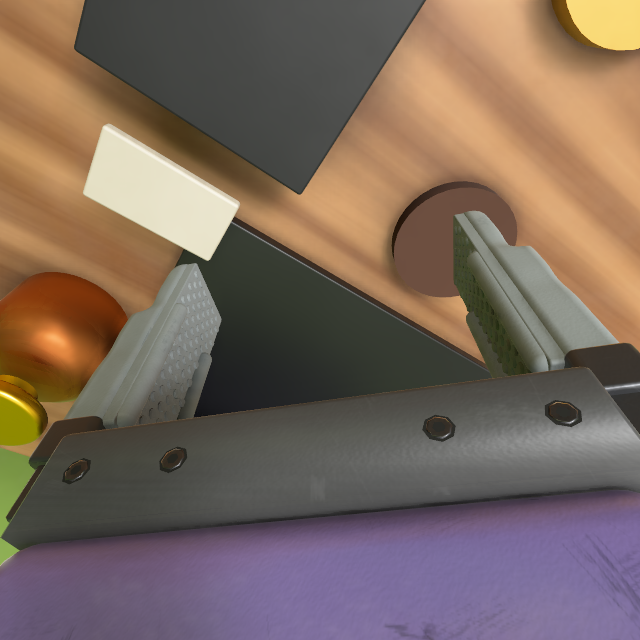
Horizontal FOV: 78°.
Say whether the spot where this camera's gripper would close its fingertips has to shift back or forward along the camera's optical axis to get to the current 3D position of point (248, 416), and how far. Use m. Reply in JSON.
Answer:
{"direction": "back", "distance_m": 0.083}

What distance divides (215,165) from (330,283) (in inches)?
5.06

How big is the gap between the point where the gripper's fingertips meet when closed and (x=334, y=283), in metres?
0.19

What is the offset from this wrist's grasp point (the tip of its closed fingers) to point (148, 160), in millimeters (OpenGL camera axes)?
(-97, 69, -66)

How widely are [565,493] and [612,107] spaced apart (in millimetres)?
320

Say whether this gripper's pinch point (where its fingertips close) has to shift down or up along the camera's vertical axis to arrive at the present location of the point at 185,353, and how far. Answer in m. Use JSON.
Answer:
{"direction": "down", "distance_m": 0.030}

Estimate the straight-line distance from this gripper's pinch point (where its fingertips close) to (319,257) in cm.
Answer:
18.9

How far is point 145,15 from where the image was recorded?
19.7cm

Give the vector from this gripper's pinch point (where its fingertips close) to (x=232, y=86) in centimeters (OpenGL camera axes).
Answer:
(-5.0, 10.8, -6.3)

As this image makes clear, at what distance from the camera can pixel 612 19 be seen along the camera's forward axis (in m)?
0.23

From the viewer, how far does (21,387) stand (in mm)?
298

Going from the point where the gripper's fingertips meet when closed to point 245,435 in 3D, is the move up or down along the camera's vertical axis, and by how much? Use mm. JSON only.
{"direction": "down", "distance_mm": 38}

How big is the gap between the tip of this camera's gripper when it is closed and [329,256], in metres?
0.19

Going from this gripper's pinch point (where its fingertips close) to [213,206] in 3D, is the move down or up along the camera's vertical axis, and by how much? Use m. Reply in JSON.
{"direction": "up", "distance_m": 0.048}

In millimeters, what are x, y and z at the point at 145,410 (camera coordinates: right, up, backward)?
(-46, -24, -104)

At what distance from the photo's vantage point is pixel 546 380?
6.3 centimetres

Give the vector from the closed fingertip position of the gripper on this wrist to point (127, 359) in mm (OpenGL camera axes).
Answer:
(-55, -29, 45)

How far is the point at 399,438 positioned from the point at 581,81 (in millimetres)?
308

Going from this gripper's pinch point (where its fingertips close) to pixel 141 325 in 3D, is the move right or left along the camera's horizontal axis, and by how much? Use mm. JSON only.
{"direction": "left", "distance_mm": 56}

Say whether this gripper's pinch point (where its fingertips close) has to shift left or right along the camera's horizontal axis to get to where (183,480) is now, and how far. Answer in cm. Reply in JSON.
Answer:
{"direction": "left", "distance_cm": 2.4}
